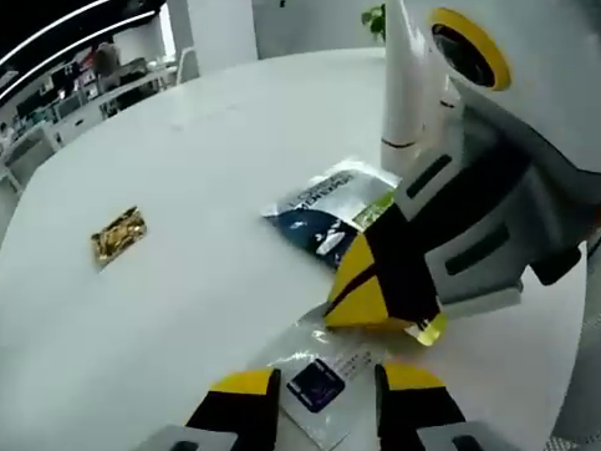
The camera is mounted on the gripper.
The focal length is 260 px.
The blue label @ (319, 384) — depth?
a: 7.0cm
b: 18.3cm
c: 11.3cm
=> c
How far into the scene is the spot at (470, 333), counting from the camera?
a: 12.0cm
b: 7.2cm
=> a
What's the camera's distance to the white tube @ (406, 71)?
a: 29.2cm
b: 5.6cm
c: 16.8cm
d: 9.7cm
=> c
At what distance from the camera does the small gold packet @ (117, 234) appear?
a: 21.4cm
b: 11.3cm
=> a
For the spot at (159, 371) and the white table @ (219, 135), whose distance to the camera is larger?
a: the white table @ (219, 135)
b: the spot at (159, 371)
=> a
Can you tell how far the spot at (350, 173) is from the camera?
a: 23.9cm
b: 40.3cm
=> a
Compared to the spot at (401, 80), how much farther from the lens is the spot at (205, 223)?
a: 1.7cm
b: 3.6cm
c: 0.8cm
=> b
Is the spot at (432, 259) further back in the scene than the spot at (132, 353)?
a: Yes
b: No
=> b
